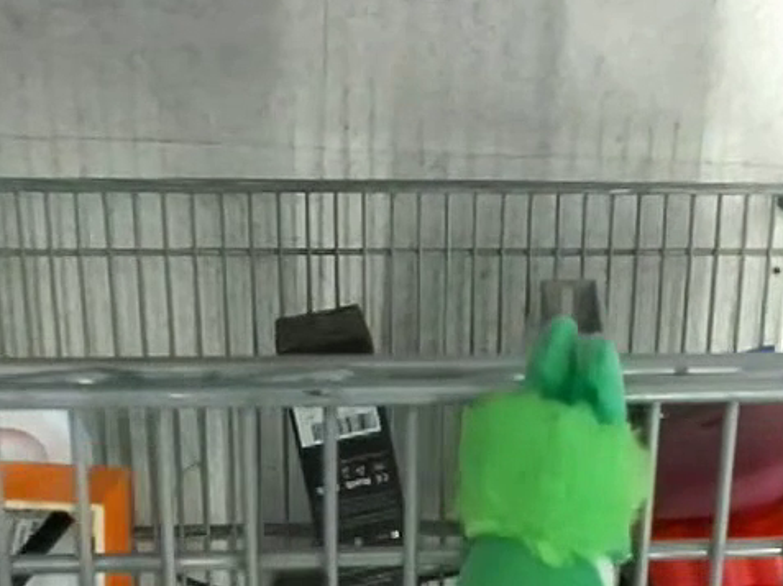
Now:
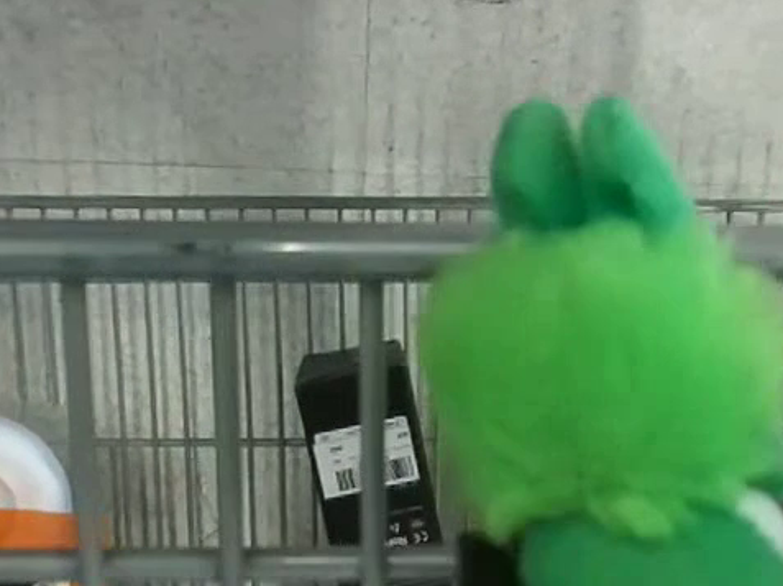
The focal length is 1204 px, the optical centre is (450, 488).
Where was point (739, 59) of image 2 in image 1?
[652, 49]
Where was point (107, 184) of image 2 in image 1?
[91, 158]
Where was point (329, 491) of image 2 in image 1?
[305, 441]
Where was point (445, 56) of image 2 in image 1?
[394, 44]
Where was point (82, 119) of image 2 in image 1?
[68, 98]
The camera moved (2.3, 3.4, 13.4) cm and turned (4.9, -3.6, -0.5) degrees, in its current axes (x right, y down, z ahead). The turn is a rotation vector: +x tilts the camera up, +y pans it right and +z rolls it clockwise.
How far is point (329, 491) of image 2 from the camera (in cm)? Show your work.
Same point in image 1: (305, 441)
Lens distortion: small
Without the rotation = (305, 441) rotated by (-4.9, 3.6, 0.5) degrees = (381, 543)
Disparity in x = 381 − 329 = 52 px
Pixels from centre = 381 − 450 = -69 px
Depth = (focal length × move right − pixels from centre × move ahead) / disparity = (1204 × 2.3 − (-69) × 13.4) / 52 = (2769.2 − (-924.6)) / 52 = 3693.8 / 52 = 71.0 cm
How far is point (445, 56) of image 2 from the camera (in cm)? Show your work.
Same point in image 1: (394, 44)
Lens distortion: small
Without the rotation = (394, 44) rotated by (-4.9, 3.6, 0.5) degrees = (474, 158)
Disparity in y = 158 − 56 = 102 px
Pixels from centre = 158 − 488 = -330 px
Depth = (focal length × move down − pixels from centre × move ahead) / disparity = (1204 × 3.4 − (-330) × 13.4) / 102 = (4093.6 − (-4422)) / 102 = 8515.6 / 102 = 83.5 cm
